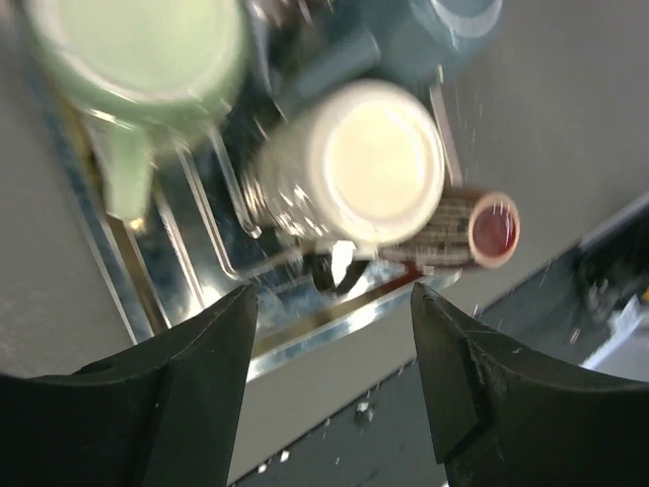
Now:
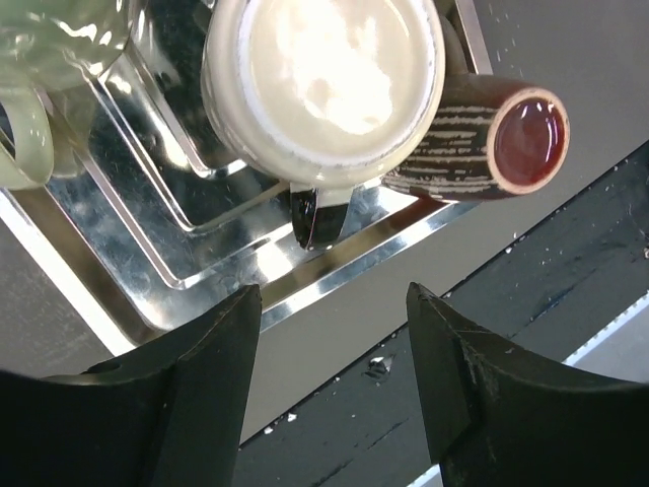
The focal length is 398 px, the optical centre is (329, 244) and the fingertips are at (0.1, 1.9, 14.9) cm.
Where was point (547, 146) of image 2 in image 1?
[506, 234]
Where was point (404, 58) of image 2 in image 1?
[420, 168]
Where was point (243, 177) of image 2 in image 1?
[278, 238]
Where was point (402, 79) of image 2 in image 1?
[418, 179]
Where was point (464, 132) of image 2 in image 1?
[452, 218]
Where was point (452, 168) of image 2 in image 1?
[442, 243]
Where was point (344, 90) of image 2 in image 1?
[383, 181]
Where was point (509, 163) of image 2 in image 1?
[482, 242]
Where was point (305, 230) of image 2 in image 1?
[323, 283]
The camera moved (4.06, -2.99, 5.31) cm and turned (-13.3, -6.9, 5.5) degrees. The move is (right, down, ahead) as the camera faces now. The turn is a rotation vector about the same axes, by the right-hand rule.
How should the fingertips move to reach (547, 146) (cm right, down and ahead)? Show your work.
Same point in image 1: (506, 234)
Lens distortion: small
Without the rotation = (506, 234) rotated by (13.3, 6.9, -5.5) degrees = (569, 114)
Shift in y = 114 - 146 = -32 px
Pixels from centre = 114 - 244 = -130 px
Depth = (focal length * move down - pixels from centre * move ahead) / shift = (398 * (-2.99) - (-130) * 5.31) / (-32) = (-1190.02 - (-690.3)) / (-32) = -499.72 / (-32) = 15.6 cm
Right of the camera = (x - centre x) * depth / focal length = (547 - 329) * 15.6 / 398 = 8.5 cm
Down from the camera = (y - centre y) * depth / focal length = (146 - 244) * 15.6 / 398 = -3.8 cm
Offset = (right, down, depth) - fingertips = (8.5, -3.8, 15.6) - (0.1, 1.9, 14.9) = (8.4, -5.7, 0.7) cm
If I closed now, would that point be between the fingertips? no
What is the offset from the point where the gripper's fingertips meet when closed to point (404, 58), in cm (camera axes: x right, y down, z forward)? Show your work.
Same point in image 1: (420, 168)
Lens distortion: small
Without the rotation = (420, 168) rotated by (13.3, 6.9, -5.5) degrees = (468, 49)
Shift in x = 468 - 404 = 64 px
Pixels from centre = 468 - 329 = 139 px
Depth = (focal length * move right - pixels from centre * move ahead) / shift = (398 * 4.06 - 139 * 5.31) / 64 = (1615.88 - 738.09) / 64 = 877.79 / 64 = 13.7 cm
Right of the camera = (x - centre x) * depth / focal length = (404 - 329) * 13.7 / 398 = 2.6 cm
Down from the camera = (y - centre y) * depth / focal length = (58 - 244) * 13.7 / 398 = -6.4 cm
Offset = (right, down, depth) - fingertips = (2.6, -6.4, 13.7) - (0.1, 1.9, 14.9) = (2.5, -8.3, -1.2) cm
If I closed now, would that point be between the fingertips? no
